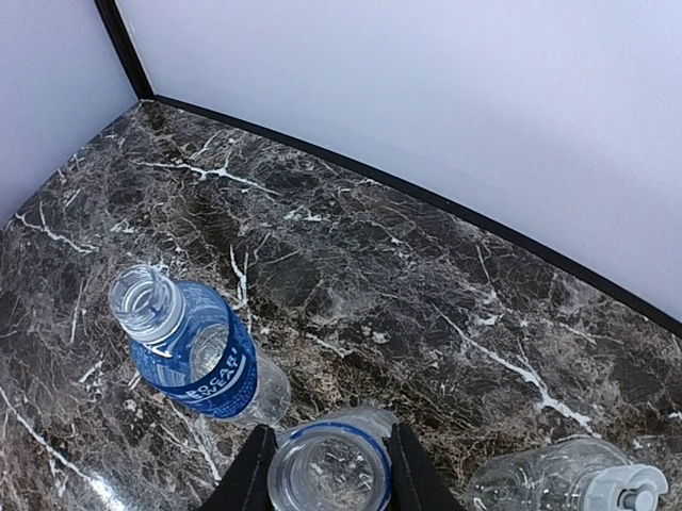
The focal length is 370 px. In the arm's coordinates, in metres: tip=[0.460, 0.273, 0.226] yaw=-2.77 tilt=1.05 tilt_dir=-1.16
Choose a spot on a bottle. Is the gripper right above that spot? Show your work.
Bottle: at (193, 348)
Spot straight below the gripper: (332, 441)
Error right in the picture ~ -0.069 m
Error up in the picture ~ 0.045 m
Picture right, in the arm's axes = (cos(yaw), sin(yaw)) = (cos(-2.77), sin(-2.77)) = (-0.932, -0.363)
Picture up, in the arm's axes = (-sin(yaw), cos(yaw)) = (0.363, -0.932)
Move = error right * picture right + error up * picture up = -0.069 * (-0.932, -0.363) + 0.045 * (0.363, -0.932) = (0.081, -0.017) m
New position = tip + move = (0.460, 0.273) + (0.081, -0.017) = (0.541, 0.256) m
Distance to move = sqrt(0.081**2 + (-0.017)**2) = 0.083 m
Lined up (within 0.02 m)? 0.083 >= 0.02, so no
